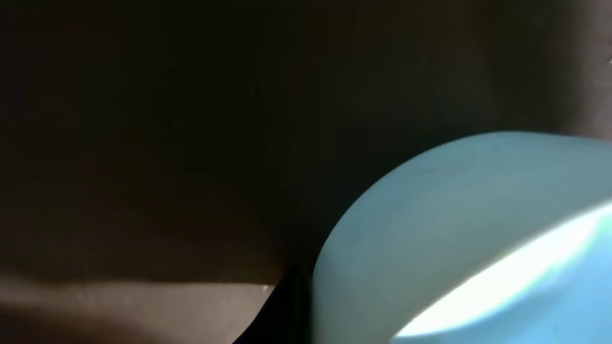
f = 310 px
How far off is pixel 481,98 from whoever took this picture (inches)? Around 3.1 inches.
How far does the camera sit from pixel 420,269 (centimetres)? It's roughly 6.2 centimetres from the lens.
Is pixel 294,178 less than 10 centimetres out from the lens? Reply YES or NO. YES
